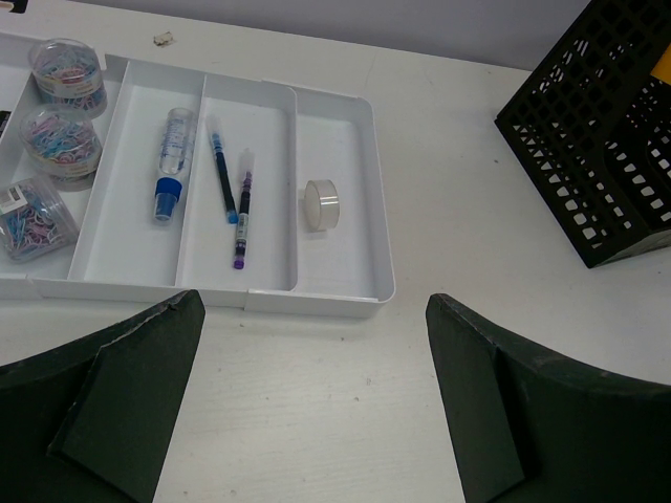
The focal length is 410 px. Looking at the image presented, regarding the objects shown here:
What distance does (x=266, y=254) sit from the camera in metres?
0.407

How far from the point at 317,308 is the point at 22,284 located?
0.234 meters

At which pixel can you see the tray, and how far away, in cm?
[341,299], 36.1 cm

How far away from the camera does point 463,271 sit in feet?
1.530

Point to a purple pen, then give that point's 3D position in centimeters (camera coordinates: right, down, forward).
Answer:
(242, 220), at (-8.4, -3.4, 40.7)

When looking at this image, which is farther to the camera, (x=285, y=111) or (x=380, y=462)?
(x=285, y=111)

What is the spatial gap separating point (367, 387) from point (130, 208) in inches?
10.98

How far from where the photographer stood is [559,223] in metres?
0.548

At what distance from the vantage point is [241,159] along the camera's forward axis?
0.452 metres

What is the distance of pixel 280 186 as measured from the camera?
17.68 inches

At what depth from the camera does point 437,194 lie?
51.3 cm

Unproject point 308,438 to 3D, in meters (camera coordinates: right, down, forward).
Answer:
(-0.016, 0.152, 0.340)

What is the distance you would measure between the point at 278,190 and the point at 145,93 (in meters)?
0.190

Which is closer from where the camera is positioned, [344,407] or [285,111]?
[344,407]

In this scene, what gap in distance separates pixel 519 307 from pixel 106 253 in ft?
1.410

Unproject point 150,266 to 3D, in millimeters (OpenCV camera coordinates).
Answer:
(-159, 10, 369)

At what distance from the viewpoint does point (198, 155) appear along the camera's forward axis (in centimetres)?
43.8

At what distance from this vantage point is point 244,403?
0.339 meters

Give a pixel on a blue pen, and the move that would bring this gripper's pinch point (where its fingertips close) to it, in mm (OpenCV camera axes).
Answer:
(222, 173), offset (-104, -102, 278)

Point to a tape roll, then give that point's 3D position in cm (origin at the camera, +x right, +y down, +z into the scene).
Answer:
(322,204), at (-0.5, -4.9, 40.3)

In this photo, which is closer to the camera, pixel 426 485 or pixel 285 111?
pixel 426 485

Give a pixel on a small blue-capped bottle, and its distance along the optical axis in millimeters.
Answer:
[173,157], 397 millimeters
